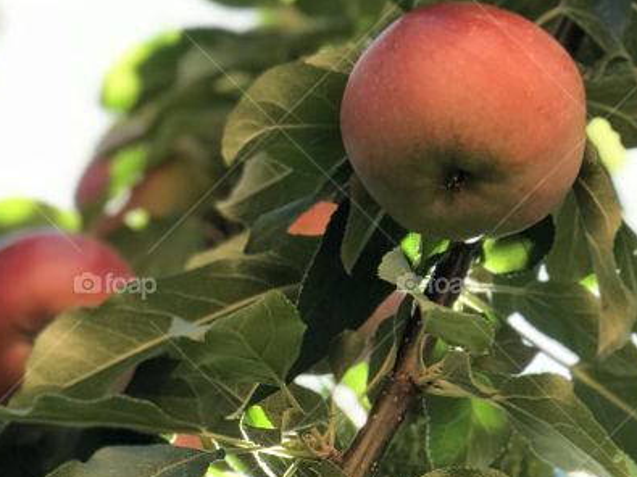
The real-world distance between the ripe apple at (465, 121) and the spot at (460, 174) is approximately 0.027 metres.
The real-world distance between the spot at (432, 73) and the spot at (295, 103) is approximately 0.076 metres.
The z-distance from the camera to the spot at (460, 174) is 0.989 metres.
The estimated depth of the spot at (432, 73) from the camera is 0.981 metres.
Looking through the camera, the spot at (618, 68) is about 1.054 metres away.
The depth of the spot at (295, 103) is 1.047 metres.
